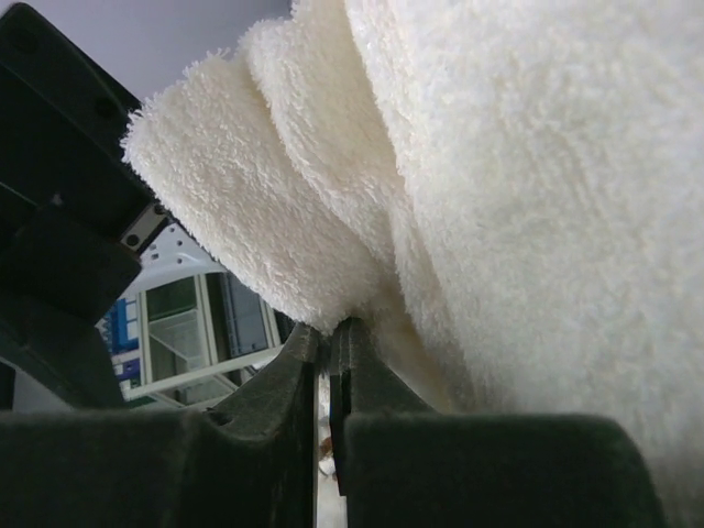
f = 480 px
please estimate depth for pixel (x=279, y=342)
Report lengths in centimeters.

228.9cm

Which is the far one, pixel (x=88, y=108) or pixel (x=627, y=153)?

pixel (x=88, y=108)

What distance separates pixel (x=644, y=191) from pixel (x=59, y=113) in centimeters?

20.5cm

